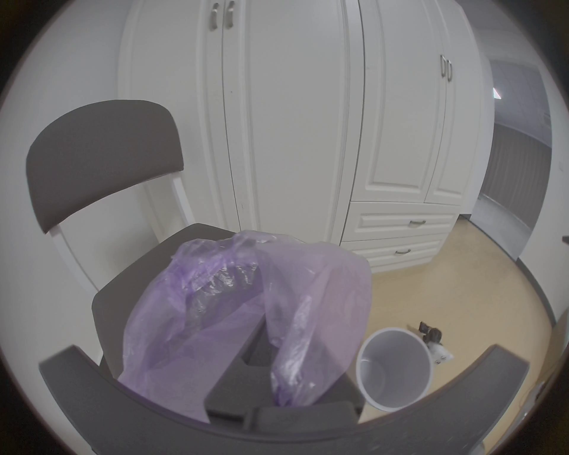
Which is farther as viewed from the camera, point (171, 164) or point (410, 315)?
point (410, 315)

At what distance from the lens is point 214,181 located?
0.45 m

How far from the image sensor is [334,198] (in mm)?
513

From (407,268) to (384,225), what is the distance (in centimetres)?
48.2

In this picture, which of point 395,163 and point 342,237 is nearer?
point 395,163

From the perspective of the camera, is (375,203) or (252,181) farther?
(375,203)

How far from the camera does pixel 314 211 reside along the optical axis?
537mm

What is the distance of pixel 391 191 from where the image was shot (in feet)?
1.66

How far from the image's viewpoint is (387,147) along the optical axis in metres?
0.42

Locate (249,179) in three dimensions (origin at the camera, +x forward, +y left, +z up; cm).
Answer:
(46.0, 10.9, 15.1)

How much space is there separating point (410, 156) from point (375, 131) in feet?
0.62

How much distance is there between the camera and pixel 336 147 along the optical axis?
1.378 feet

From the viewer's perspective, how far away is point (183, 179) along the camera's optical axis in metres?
0.44

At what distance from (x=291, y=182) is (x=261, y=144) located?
148mm

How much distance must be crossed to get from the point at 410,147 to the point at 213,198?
2.361ft

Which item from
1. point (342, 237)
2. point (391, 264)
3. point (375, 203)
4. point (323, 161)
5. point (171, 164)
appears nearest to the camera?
point (171, 164)

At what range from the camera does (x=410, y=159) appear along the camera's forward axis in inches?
17.26

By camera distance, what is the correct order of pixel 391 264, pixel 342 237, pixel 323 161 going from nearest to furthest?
pixel 323 161 < pixel 342 237 < pixel 391 264

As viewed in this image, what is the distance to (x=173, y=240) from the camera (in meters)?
0.34

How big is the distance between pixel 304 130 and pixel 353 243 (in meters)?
0.49

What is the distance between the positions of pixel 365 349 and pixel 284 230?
0.50 meters

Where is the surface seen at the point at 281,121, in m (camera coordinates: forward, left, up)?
(0.373, 0.008, 0.295)

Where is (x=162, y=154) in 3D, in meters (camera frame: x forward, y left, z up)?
(0.291, 0.297, 0.180)
